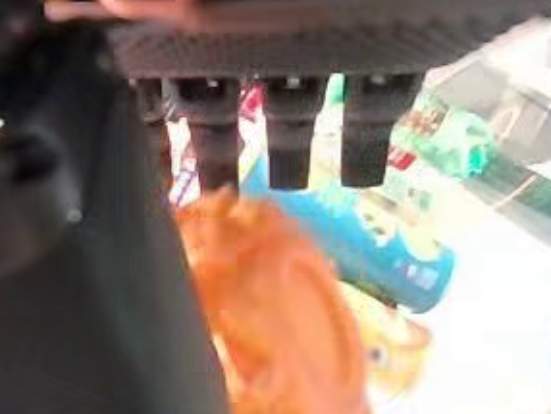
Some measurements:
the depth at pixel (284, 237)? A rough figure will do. I'd estimate 6 inches.
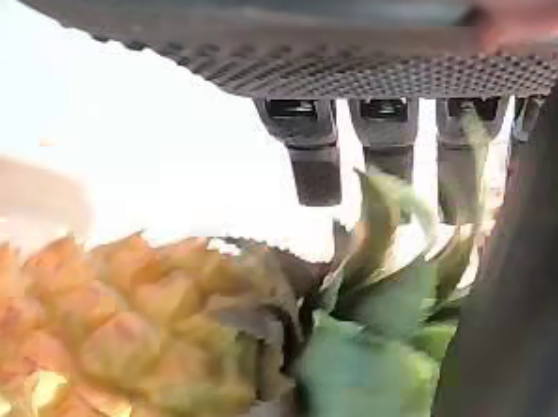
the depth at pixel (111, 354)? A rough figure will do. I'd estimate 5 inches.
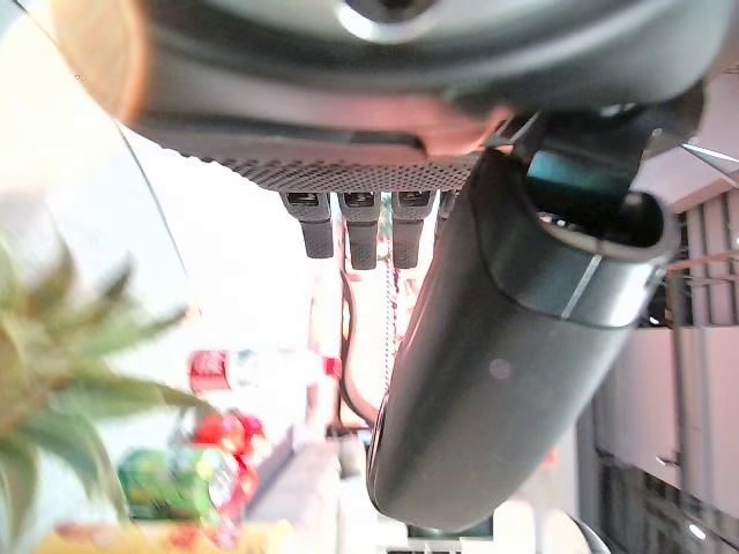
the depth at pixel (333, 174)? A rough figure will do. I'd estimate 3 inches.
